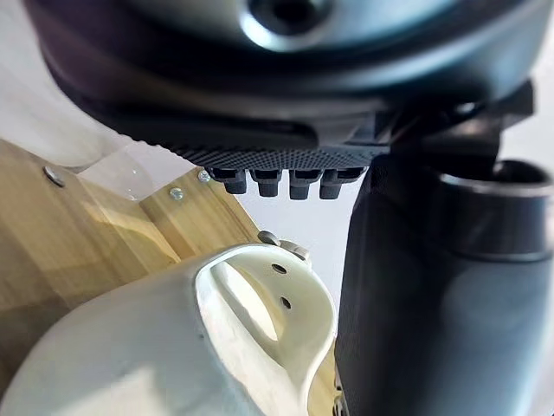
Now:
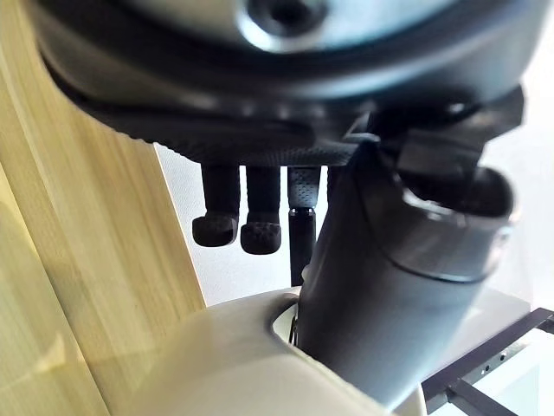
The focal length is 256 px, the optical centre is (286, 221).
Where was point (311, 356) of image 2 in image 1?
out of view
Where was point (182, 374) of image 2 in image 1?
out of view
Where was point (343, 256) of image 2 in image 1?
on the gripper
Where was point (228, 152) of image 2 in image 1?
on the gripper
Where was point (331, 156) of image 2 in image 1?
on the gripper
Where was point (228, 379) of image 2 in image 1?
out of view
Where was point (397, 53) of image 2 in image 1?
on the gripper
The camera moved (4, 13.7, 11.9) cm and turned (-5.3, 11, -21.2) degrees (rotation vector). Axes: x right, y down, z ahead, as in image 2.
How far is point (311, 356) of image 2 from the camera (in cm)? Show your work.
Same point in image 1: out of view, so can't triangulate
Depth by eye ≈ 6.2 cm
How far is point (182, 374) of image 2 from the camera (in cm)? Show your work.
Same point in image 1: out of view, so can't triangulate
Depth by eye ≈ 6.5 cm
